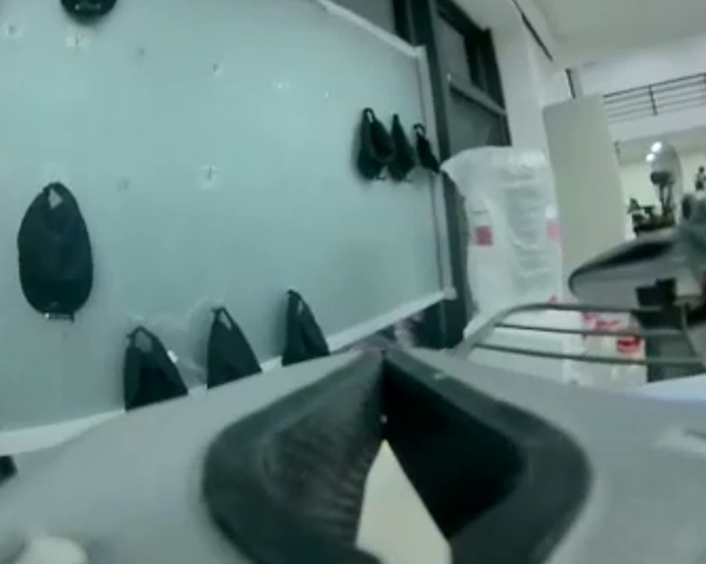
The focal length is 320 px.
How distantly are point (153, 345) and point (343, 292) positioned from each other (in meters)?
0.576

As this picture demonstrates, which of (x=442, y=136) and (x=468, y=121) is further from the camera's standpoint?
(x=468, y=121)

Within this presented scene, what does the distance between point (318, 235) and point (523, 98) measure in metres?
1.797

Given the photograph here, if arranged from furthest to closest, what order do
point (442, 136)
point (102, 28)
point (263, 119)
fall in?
point (442, 136) > point (263, 119) > point (102, 28)

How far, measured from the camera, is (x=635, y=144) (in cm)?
428.5

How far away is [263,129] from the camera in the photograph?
2.594 feet

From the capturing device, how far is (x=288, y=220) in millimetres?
886

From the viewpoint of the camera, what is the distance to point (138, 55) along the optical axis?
536mm

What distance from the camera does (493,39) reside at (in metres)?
1.719

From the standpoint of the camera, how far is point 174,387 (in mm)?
667

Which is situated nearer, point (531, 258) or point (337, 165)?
point (531, 258)

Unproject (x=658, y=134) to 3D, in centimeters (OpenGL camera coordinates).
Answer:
(568.8, 234.3, -397.0)

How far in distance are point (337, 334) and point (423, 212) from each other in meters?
0.665

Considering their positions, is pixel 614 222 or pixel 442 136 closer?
pixel 442 136

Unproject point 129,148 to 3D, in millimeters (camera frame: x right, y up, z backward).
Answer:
(-494, 260, -578)

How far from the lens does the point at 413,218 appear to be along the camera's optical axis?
1297mm

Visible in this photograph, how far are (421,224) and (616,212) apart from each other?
125.1cm

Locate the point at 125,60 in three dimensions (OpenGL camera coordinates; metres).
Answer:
(-0.533, 0.460, -0.520)

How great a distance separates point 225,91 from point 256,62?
0.481 ft

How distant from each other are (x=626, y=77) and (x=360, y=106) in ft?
22.569

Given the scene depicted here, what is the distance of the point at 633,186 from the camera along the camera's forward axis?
4164mm

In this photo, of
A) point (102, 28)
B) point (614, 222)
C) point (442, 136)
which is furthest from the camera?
point (614, 222)

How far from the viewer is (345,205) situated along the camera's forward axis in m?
1.034
